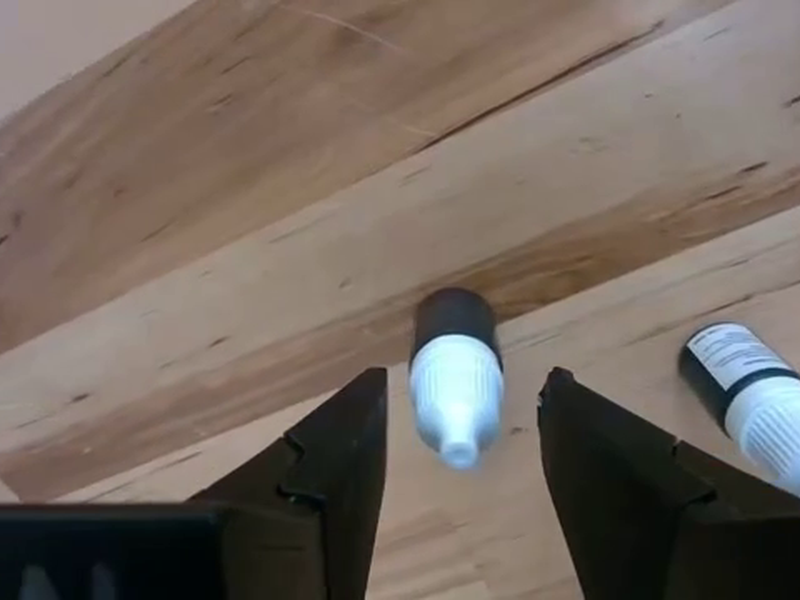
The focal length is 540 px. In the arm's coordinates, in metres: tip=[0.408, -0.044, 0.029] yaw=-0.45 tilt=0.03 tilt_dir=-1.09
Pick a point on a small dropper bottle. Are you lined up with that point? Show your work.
Small dropper bottle: pixel (764, 402)
Where the gripper would land: (472, 399)
Error right in the picture ≈ 0.054 m
Error up in the picture ≈ 0.003 m
Picture right, in the arm's axes = (cos(yaw), sin(yaw)) = (cos(-0.45), sin(-0.45)) = (0.900, -0.435)
Picture up, in the arm's axes = (-sin(yaw), cos(yaw)) = (0.435, 0.900)
Move = error right × picture right + error up × picture up = 0.054 × (0.900, -0.435) + 0.003 × (0.435, 0.900) = (0.050, -0.021) m
New position = tip + move = (0.408, -0.044) + (0.050, -0.021) = (0.458, -0.065) m
Distance to move = √(0.050² + (-0.021)²) = 0.054 m
Lined up (within 0.02 m)? 0.054 ≥ 0.02, so no
